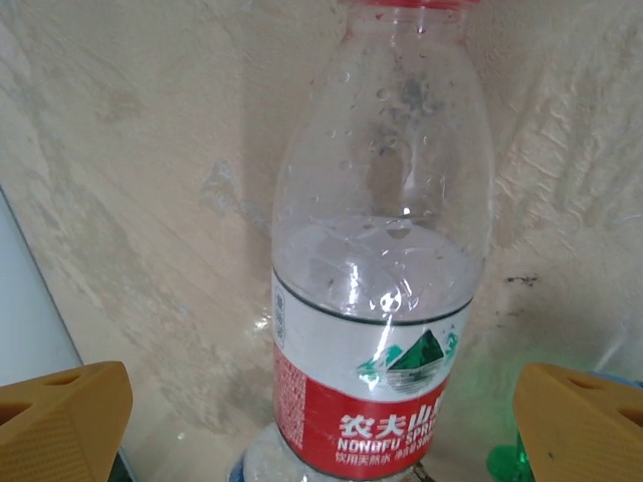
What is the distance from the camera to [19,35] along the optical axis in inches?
7.43

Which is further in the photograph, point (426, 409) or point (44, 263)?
point (44, 263)

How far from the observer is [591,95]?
0.10 m

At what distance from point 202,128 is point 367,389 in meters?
0.13

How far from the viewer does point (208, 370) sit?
11.65 inches

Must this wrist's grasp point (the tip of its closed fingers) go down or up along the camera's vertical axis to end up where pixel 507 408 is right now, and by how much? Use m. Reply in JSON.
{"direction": "down", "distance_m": 0.044}

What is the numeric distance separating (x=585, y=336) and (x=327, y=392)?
101mm

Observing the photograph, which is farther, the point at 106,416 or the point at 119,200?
the point at 119,200

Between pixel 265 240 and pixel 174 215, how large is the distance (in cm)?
5.8

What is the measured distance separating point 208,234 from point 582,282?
0.17m

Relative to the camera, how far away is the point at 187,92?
163mm

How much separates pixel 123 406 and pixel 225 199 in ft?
0.36

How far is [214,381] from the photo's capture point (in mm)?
301

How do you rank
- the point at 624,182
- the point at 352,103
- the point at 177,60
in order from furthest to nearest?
the point at 177,60 > the point at 352,103 > the point at 624,182

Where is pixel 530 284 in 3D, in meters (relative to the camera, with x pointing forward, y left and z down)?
(0.141, -0.076, 0.017)

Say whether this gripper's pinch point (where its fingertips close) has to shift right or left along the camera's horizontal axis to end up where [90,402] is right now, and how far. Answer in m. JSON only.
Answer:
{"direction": "left", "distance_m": 0.047}

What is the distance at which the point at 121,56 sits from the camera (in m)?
0.17

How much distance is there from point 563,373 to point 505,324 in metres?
0.07

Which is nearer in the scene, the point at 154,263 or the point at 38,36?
the point at 38,36

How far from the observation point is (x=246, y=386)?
0.924 ft

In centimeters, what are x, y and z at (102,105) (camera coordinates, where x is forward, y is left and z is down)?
(19.0, 10.4, -6.4)

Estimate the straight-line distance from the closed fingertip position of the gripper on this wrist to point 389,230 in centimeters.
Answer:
3.9

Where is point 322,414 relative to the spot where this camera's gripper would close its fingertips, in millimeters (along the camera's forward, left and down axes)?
(21, 0, 17)

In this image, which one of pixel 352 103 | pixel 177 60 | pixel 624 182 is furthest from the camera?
pixel 177 60

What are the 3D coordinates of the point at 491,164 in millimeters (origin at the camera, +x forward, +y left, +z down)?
(125, -55, -24)

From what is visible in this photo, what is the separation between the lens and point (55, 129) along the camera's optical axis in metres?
0.22

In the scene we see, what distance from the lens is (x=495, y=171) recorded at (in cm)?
12.5
